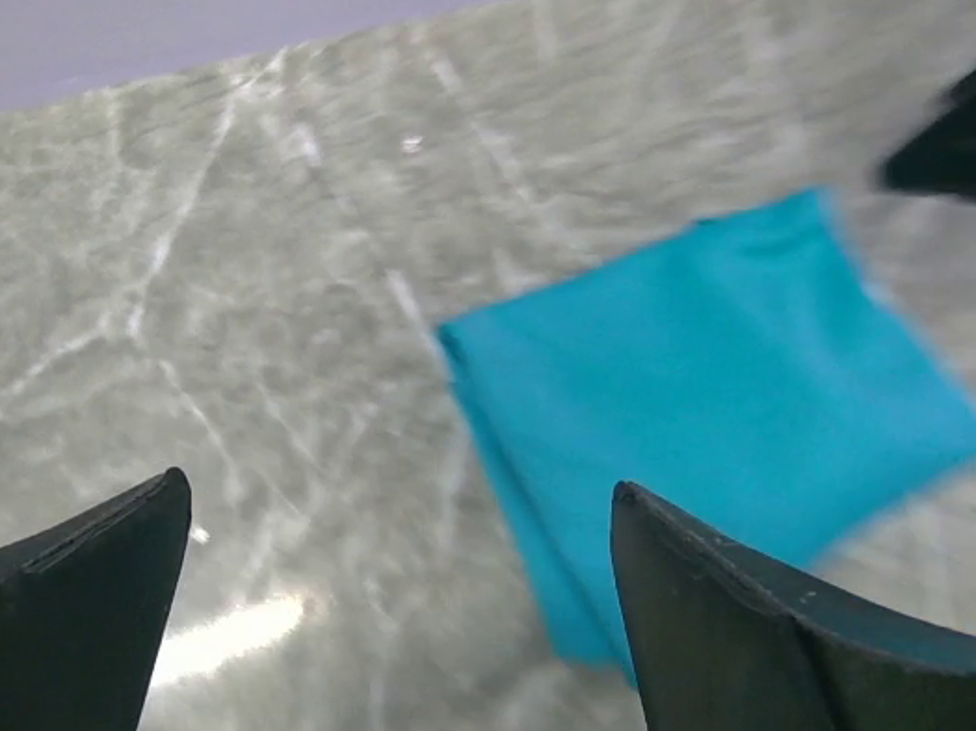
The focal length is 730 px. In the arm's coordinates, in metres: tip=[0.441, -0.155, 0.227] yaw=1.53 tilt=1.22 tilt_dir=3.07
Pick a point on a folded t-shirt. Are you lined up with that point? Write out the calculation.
Folded t-shirt: pixel (727, 385)
Spot straight below the gripper: (376, 592)
Error right in the picture ≈ 0.176 m
Error up in the picture ≈ 0.105 m
Picture right, in the arm's axes = (cos(yaw), sin(yaw)) = (cos(1.53), sin(1.53)) = (0.041, 0.999)
Picture up, in the arm's axes = (-sin(yaw), cos(yaw)) = (-0.999, 0.041)
Move = error right × picture right + error up × picture up = 0.176 × (0.041, 0.999) + 0.105 × (-0.999, 0.041) = (-0.098, 0.180) m
Goal = tip + move = (0.441, -0.155) + (-0.098, 0.180) = (0.343, 0.025) m
Distance to move = √((-0.098)² + 0.180²) = 0.205 m
Lined up (within 0.02 m)? 0.205 ≥ 0.02, so no
